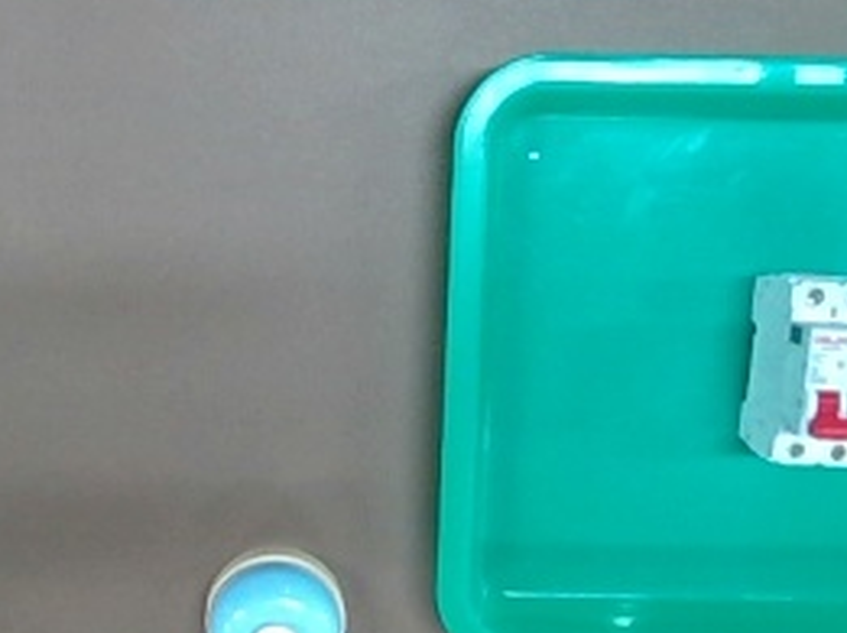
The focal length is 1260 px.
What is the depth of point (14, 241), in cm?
54.7
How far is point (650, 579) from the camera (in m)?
0.578
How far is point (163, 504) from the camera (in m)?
0.572
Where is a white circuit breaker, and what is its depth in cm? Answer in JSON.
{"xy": [825, 361], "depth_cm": 49.1}
